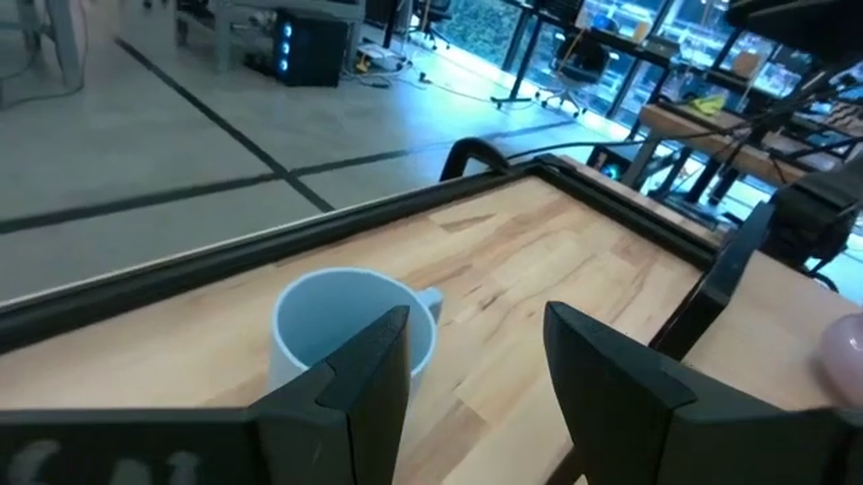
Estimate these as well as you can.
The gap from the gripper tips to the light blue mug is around 17.2 cm.
